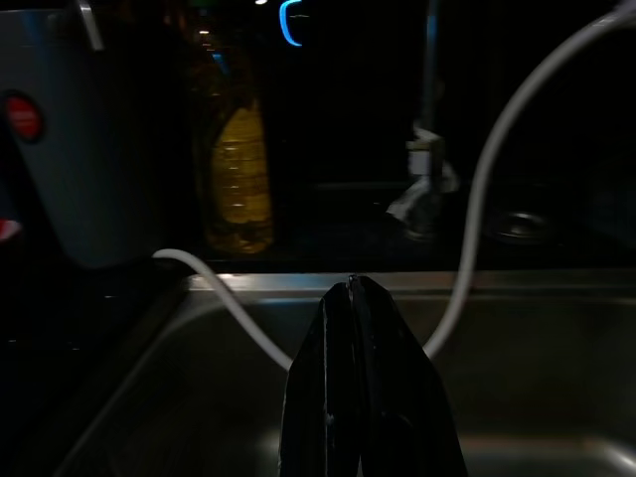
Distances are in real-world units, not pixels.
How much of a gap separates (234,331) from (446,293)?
22.0cm

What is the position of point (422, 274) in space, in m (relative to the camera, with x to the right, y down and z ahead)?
(0.106, 0.049, 0.419)

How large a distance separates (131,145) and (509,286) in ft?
1.334

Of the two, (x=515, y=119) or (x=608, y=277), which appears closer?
(x=515, y=119)

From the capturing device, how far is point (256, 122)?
0.424 metres

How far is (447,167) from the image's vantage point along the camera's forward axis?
0.383m

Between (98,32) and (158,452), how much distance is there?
0.333 meters

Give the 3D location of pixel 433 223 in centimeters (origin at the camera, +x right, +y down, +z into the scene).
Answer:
(12.4, -0.5, 44.5)

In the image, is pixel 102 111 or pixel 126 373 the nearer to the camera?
pixel 126 373

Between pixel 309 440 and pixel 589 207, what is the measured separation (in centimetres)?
49.4

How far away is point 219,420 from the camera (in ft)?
1.409

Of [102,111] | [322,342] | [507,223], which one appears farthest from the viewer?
[507,223]

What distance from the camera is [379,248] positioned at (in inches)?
17.67

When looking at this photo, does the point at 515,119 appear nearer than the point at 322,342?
No

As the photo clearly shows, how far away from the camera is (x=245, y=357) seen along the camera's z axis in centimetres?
41.9

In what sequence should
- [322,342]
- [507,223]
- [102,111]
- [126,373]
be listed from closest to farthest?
[322,342], [126,373], [102,111], [507,223]

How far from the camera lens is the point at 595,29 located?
282 millimetres

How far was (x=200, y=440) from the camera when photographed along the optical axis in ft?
1.345

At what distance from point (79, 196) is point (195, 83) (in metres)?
0.160

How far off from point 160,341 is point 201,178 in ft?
0.594

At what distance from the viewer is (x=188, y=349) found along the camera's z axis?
1.281ft

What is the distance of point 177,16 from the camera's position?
388 millimetres

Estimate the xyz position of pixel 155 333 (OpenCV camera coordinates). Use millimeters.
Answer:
(-153, 98, 372)
